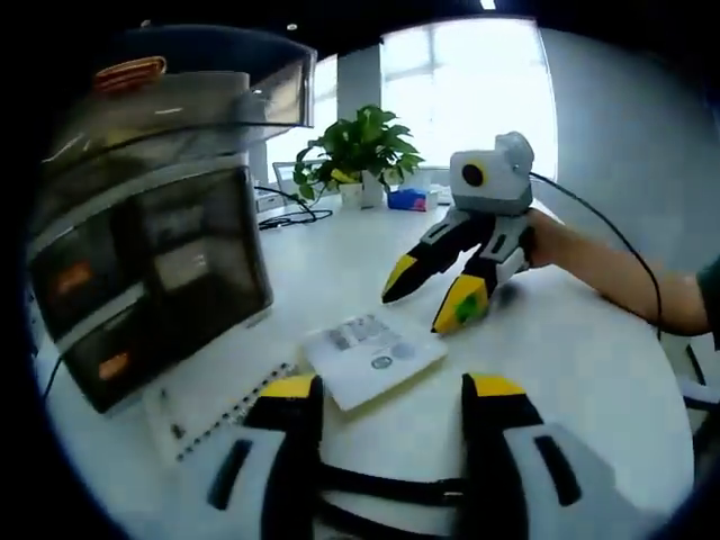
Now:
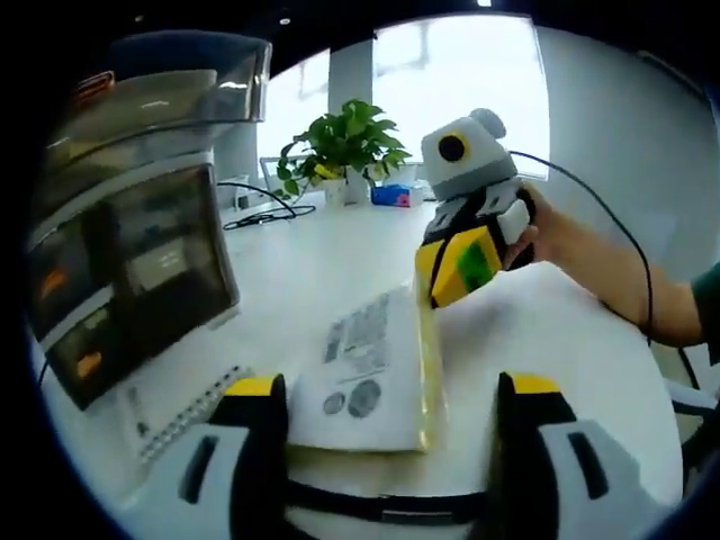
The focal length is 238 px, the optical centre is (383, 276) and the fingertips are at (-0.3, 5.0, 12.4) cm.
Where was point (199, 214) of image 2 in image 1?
[234, 216]
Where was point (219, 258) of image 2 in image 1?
[255, 259]
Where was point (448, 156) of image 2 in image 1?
[470, 181]
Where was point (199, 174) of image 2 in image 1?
[235, 176]
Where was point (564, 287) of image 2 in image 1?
[570, 285]
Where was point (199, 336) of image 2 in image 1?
[235, 336]
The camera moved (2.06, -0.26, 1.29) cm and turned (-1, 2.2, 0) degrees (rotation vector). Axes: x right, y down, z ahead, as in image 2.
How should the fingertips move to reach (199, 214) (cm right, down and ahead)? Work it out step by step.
Match in image 1: (234, 216)
Lens distortion: too large to triangulate
Estimated depth ≈ 14.4 cm
Right of the camera ≈ -14.9 cm
Down from the camera ≈ -5.1 cm
Offset = (right, down, depth) - fingertips = (-14.9, -5.1, 14.4) - (-0.3, 5.0, 12.4) = (-14.6, -10.1, 2.0) cm
Between the fingers? no
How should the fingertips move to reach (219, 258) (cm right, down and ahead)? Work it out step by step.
Match in image 1: (255, 259)
Lens distortion: too large to triangulate
Estimated depth ≈ 17.0 cm
Right of the camera ≈ -14.2 cm
Down from the camera ≈ -1.6 cm
Offset = (right, down, depth) - fingertips = (-14.2, -1.6, 17.0) - (-0.3, 5.0, 12.4) = (-13.9, -6.6, 4.6) cm
Between the fingers? no
